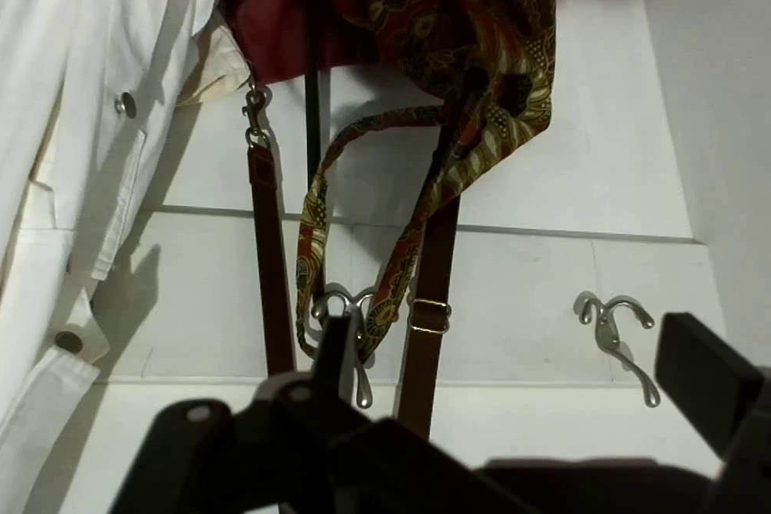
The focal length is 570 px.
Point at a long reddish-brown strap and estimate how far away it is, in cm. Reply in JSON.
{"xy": [432, 297], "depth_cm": 44.3}
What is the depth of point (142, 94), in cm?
40.6
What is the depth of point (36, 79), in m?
0.354
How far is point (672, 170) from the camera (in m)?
0.594
